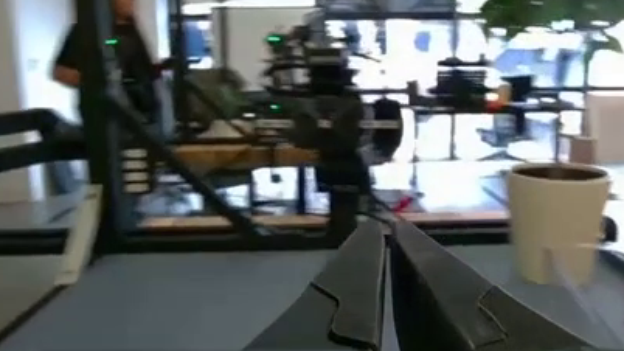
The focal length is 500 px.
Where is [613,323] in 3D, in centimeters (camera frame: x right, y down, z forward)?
(32.7, 16.1, 52.6)

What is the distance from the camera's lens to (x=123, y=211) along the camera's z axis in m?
0.855

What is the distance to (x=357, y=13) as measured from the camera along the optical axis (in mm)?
4829

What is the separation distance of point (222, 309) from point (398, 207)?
38.8 cm

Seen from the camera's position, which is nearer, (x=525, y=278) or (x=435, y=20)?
(x=525, y=278)

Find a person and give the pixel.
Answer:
[110,34]

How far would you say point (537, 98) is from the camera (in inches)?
202.01

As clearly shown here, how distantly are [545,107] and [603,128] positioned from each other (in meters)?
0.604

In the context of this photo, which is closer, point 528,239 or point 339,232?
point 528,239

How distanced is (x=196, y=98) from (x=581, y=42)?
2226 mm

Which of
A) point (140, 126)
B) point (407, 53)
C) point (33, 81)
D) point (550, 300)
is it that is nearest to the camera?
point (550, 300)

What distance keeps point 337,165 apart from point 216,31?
3.062 meters

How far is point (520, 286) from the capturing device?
633 mm

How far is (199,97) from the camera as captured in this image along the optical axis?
258.0 centimetres

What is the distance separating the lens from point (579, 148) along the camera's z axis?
5075 mm

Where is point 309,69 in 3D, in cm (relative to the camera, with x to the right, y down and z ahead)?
(-0.2, -13.2, 63.3)

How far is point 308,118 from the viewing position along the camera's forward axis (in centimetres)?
58.6

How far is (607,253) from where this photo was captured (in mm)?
694
